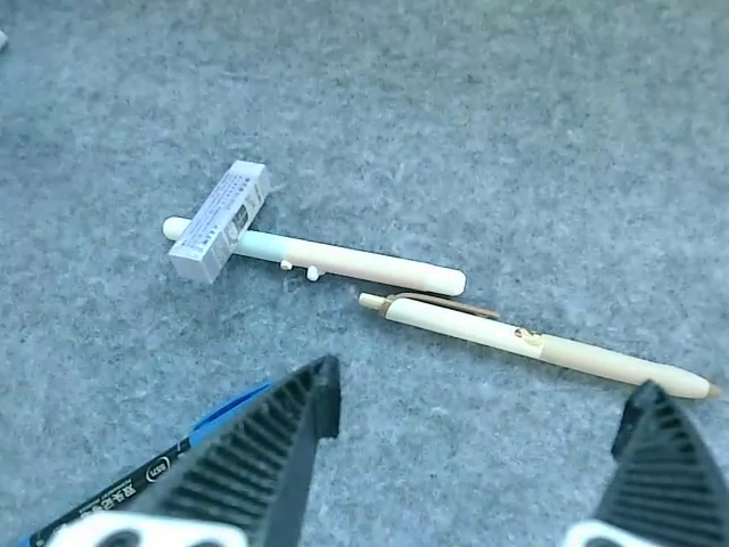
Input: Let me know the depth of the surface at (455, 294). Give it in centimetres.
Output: 21.3cm
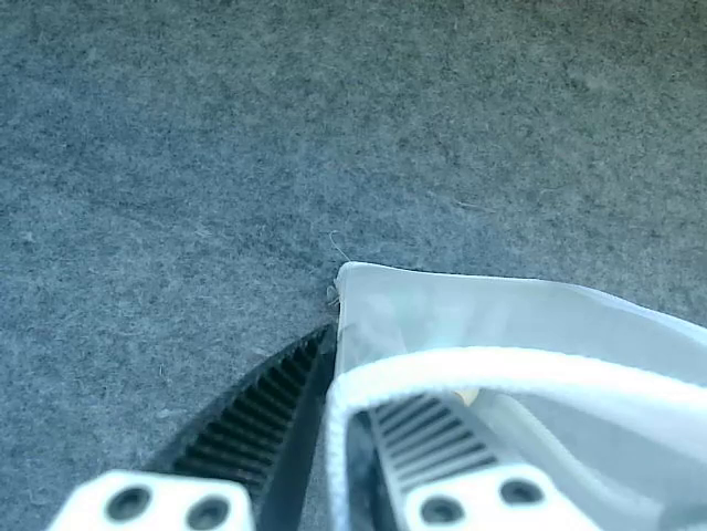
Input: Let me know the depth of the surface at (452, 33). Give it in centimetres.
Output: 27.2cm
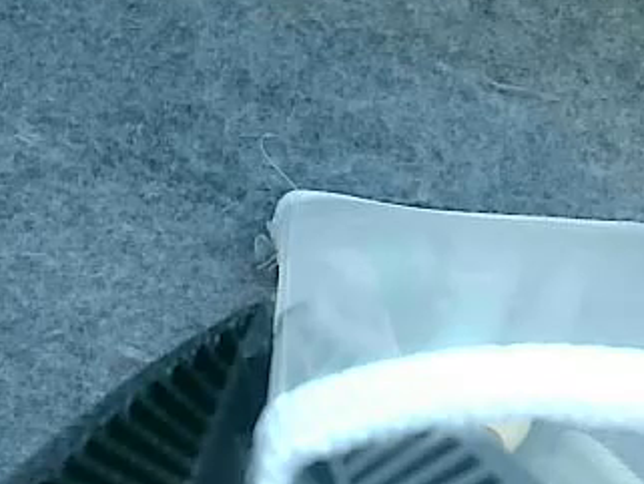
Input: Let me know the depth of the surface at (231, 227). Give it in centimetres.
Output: 25.7cm
